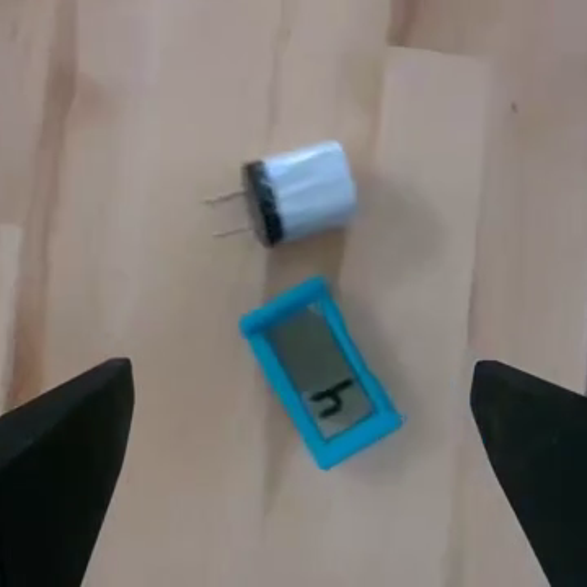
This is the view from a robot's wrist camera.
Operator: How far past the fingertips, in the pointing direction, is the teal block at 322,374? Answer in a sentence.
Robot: The teal block at 322,374 lies ahead of the gripper tips, along the gripper axis, by 7.6cm.
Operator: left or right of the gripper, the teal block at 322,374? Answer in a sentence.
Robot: To line up with the teal block at 322,374, the gripper must shift right.
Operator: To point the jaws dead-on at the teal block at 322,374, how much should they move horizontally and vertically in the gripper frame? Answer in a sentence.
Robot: To center the teal block at 322,374 on the tool axis, the gripper moves 1.5cm to the right and 3.7cm down.
